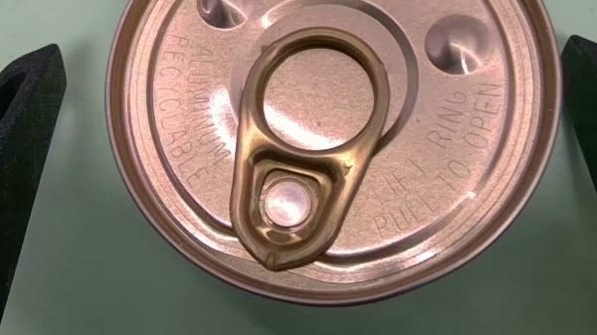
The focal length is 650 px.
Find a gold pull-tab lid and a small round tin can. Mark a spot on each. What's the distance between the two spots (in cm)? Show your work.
Gold pull-tab lid: pixel (310, 179), depth ≈ 9.3 cm
Small round tin can: pixel (332, 82), depth ≈ 9.7 cm
Difference across the image ≈ 1.5 cm
Depth difference = 9.7 - 9.3 = 0.4 cm
Total distance = √(difference across the image² + depth difference²) = √(1.5² + 0.4²) = 1.6 cm
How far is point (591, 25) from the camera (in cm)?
12.9
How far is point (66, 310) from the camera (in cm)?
12.8
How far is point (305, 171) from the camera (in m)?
0.093
